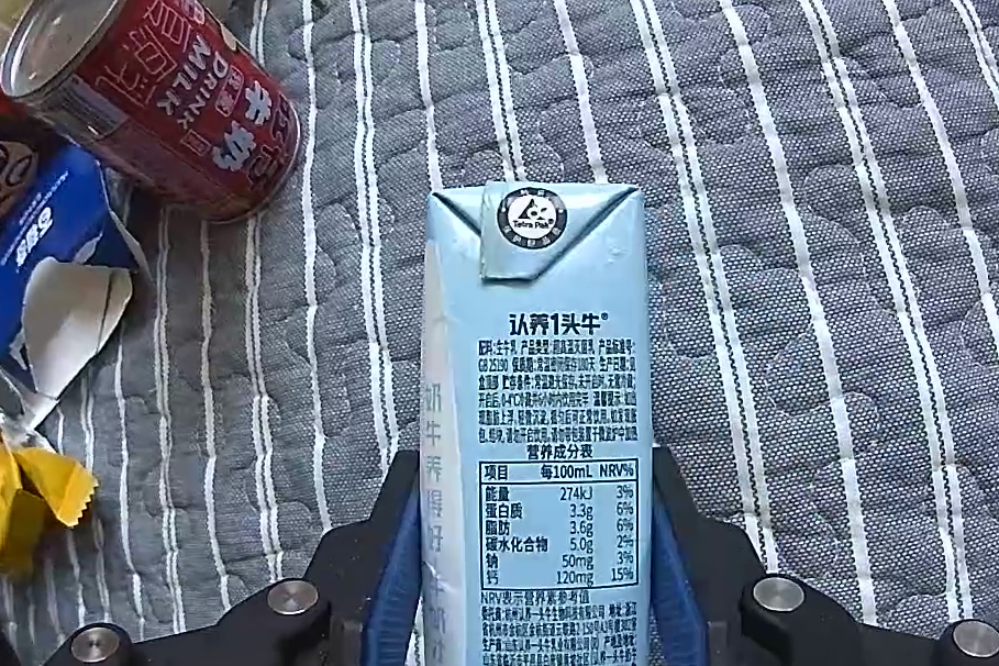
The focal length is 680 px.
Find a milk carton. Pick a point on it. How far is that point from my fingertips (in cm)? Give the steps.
Where the fingertips would meet: pixel (540, 482), depth ≈ 12.9 cm
Milk carton: pixel (537, 404), depth ≈ 10.0 cm
Ahead = object depth - fingertip depth = 10.0 - 12.9 = -2.9 cm
Right of the fingertips ≈ -0.1 cm
Down from the fingertips ≈ -2.0 cm
Distance = √(ahead² + right² + down²) = √((-2.9)² + (-0.1)² + (-2.0)²) = 3.5 cm
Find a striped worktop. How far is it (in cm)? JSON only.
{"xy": [917, 75], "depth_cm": 14.4}
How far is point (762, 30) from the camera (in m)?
0.157
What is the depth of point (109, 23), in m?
0.121
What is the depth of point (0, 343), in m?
0.201
